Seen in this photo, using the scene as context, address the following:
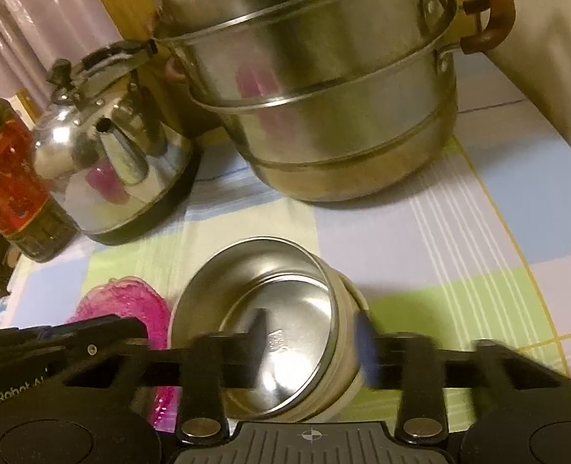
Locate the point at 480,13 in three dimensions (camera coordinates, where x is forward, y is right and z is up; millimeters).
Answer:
(435, 283, 324)

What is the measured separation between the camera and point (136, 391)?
2.72 inches

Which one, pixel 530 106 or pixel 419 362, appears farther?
pixel 530 106

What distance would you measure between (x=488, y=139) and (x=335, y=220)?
7.71 inches

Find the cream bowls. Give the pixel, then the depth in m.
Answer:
(352, 384), 0.190 m

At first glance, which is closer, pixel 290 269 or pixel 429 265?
pixel 290 269

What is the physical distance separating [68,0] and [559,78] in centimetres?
155.2

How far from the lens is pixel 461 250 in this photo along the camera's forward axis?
0.993ft

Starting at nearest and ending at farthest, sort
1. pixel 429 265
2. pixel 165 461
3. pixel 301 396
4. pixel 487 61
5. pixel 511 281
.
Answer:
pixel 165 461, pixel 301 396, pixel 511 281, pixel 429 265, pixel 487 61

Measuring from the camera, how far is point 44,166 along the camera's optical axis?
417 millimetres

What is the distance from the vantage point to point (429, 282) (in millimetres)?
298

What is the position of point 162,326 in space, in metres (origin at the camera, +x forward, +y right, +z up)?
(0.313, -0.108, -0.083)

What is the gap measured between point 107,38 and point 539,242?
4.998 ft

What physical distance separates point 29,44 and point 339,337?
1.701 metres

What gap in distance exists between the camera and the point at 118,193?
442 millimetres

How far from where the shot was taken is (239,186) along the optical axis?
47.3cm

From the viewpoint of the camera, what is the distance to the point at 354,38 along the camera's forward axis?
9.30 inches

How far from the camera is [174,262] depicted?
43.4 centimetres
